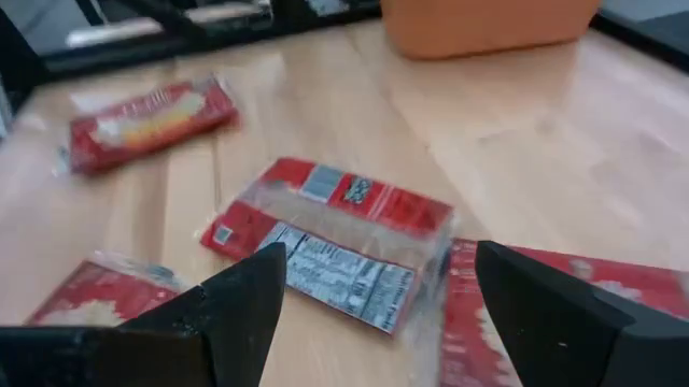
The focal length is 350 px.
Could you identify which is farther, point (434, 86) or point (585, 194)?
point (434, 86)

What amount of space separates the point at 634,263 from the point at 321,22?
45.8 cm

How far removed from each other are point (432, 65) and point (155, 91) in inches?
12.45

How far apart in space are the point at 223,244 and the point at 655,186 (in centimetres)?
32.6

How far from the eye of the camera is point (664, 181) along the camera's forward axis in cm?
26.6

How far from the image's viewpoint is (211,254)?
0.826ft

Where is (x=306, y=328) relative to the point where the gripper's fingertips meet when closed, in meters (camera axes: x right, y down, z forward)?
(-0.035, 0.062, 0.101)

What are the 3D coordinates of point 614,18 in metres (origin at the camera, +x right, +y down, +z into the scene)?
(0.328, -0.216, 0.423)

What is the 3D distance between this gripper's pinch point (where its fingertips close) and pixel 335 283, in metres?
0.110

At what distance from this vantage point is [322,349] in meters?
0.200

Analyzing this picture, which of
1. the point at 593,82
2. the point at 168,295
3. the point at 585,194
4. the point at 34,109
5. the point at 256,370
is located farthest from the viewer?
the point at 34,109

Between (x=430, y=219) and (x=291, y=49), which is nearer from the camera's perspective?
(x=430, y=219)

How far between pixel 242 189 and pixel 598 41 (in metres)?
0.452

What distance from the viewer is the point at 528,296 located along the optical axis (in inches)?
3.14

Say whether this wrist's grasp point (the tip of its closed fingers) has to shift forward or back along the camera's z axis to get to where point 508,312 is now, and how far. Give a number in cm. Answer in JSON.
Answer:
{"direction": "back", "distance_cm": 2.1}

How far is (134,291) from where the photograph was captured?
221 millimetres

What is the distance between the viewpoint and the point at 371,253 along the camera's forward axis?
0.222m

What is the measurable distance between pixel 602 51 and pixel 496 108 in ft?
0.595

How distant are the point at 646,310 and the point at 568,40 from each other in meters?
0.464

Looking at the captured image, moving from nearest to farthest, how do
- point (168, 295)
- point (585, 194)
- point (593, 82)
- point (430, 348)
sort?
point (430, 348) → point (168, 295) → point (585, 194) → point (593, 82)

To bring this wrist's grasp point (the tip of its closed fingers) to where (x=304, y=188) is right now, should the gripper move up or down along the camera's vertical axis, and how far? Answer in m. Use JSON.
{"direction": "up", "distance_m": 0.023}

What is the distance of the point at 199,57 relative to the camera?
0.471 m

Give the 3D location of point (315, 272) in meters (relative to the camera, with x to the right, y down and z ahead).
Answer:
(-0.019, 0.049, 0.220)

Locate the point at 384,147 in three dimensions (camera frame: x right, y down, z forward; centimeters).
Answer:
(3.5, -4.3, 31.7)

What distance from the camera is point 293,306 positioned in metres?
0.219

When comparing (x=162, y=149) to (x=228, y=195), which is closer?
(x=228, y=195)

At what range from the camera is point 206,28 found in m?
0.466
